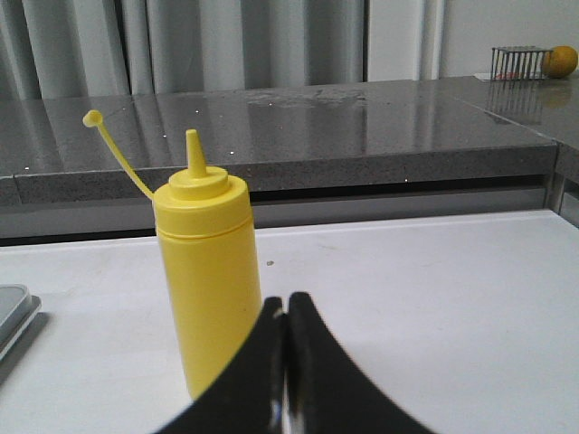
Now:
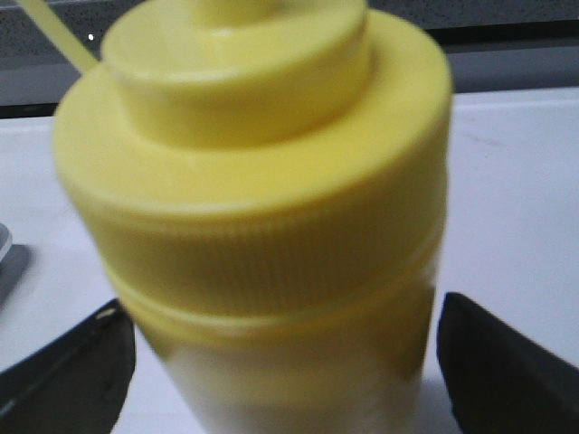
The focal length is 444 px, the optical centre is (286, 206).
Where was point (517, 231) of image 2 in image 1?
[337, 287]
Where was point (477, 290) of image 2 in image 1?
hidden
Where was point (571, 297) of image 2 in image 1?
[358, 312]
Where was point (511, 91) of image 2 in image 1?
[347, 223]
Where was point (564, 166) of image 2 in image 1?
[367, 258]
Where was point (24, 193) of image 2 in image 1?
[38, 286]
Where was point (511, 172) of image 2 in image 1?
[339, 261]
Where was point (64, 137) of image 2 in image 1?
[155, 202]
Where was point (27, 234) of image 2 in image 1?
[44, 307]
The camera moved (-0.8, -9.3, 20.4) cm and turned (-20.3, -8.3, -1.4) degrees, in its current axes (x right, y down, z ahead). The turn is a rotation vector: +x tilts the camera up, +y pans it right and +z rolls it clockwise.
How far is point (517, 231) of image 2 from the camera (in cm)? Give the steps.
In image 1: (337, 287)
Lens distortion: small
Without the rotation = (337, 287) rotated by (20.3, 8.3, 1.4) degrees = (404, 130)
Disparity in x = 404 − 517 = -113 px
Pixels from centre = 404 − 286 = 118 px
Depth = (focal length × move right − pixels from centre × move ahead) / disparity = (444 × (-0.8) − 118 × 20.4) / (-113) = (-355.2 − 2407.2) / (-113) = -2762.4 / (-113) = 24.4 cm
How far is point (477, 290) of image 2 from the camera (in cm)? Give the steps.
In image 1: hidden, so can't triangulate
Depth by eye ≈ 22.9 cm
